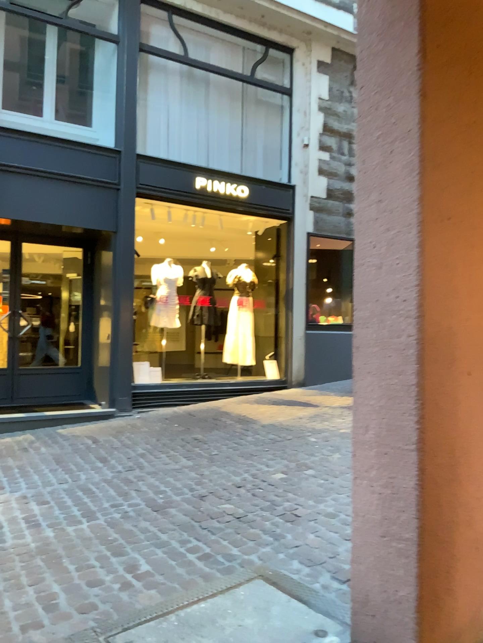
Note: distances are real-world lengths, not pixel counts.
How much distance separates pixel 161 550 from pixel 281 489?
1065 mm

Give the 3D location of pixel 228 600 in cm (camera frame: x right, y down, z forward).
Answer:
(-5, 120, 226)

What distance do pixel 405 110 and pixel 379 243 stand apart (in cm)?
44

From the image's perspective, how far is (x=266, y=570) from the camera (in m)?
2.50

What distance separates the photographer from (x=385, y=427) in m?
1.81

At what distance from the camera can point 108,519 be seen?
321 centimetres

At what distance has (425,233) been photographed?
69.9 inches

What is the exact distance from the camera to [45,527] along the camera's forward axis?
3152 millimetres

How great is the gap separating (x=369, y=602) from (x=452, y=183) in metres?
1.44

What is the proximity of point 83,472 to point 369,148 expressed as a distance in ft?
11.3

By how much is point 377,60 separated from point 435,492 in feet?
4.87

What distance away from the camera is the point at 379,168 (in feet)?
6.13

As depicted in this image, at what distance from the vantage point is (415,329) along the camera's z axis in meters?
1.73

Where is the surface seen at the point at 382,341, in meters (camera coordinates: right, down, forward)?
(0.48, 0.09, 1.83)

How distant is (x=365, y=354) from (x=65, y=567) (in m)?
1.84

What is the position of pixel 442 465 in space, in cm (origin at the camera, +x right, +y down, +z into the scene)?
(66, 49, 175)

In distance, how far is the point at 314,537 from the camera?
2.81 m

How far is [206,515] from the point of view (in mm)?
3209
